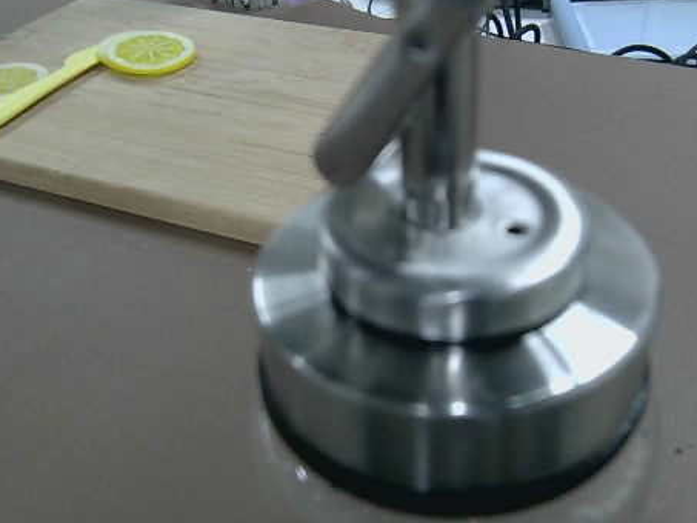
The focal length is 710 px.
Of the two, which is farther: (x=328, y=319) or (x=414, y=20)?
(x=328, y=319)

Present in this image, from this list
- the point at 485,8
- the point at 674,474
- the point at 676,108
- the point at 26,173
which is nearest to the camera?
the point at 485,8

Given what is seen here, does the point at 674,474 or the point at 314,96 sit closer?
the point at 674,474

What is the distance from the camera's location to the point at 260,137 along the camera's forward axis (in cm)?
42.3

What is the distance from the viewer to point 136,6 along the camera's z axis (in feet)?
1.988

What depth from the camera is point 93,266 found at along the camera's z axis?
0.365 m

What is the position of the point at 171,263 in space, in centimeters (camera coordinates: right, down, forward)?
(-8.7, 0.1, 36.2)

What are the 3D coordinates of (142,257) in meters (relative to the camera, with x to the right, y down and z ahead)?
(-0.103, -0.002, 0.368)

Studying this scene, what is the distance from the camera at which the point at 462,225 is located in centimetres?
13.8

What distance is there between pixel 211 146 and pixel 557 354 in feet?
1.048

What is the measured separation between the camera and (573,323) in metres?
0.140

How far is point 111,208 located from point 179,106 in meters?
0.091

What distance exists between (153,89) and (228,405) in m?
0.269

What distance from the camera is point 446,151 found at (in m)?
0.125

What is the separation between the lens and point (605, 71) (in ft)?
1.638

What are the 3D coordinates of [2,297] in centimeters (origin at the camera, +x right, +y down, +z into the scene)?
(-16.3, 1.7, 35.1)

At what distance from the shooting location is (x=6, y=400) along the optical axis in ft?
0.981

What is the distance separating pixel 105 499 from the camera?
0.258m

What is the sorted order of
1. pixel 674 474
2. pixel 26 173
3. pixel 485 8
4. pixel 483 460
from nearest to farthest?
pixel 485 8 → pixel 483 460 → pixel 674 474 → pixel 26 173

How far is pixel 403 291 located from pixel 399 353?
0.48 inches

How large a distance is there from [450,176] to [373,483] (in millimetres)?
61

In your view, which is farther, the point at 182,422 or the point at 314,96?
the point at 314,96

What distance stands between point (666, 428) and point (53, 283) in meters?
0.285
